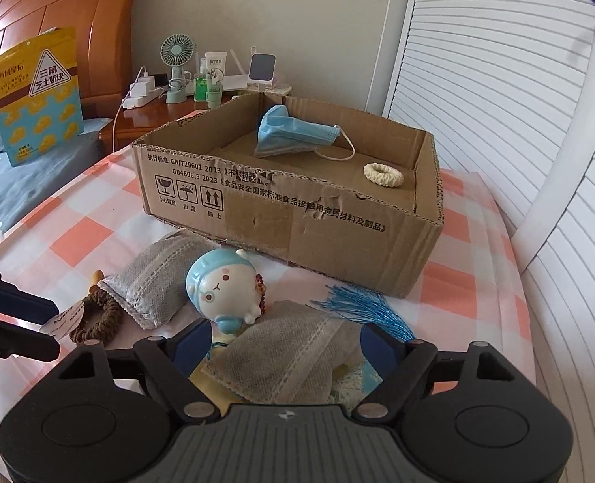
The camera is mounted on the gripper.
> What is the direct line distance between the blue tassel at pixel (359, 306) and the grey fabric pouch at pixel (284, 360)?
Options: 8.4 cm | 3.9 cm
8.4 cm
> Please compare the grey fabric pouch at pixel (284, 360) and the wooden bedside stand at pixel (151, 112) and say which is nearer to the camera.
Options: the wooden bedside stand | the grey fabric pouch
the grey fabric pouch
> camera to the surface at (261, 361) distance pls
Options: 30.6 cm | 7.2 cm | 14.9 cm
14.9 cm
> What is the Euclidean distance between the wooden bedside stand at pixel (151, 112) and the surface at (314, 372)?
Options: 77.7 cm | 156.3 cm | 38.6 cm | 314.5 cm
77.7 cm
